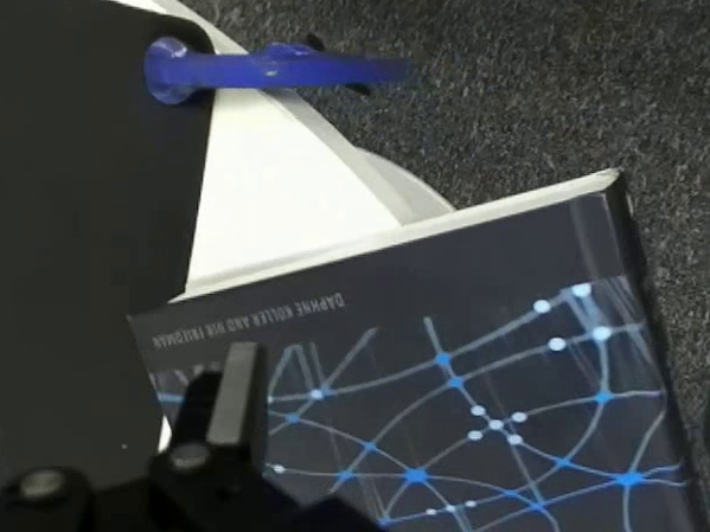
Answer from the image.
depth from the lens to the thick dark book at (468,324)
29.0 cm
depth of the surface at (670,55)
95.1 cm
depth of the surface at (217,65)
33.9 cm
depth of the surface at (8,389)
46.9 cm
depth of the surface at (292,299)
31.8 cm
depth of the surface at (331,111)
113.3 cm
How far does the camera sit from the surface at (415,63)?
107.1 cm
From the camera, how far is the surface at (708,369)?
102.7 cm
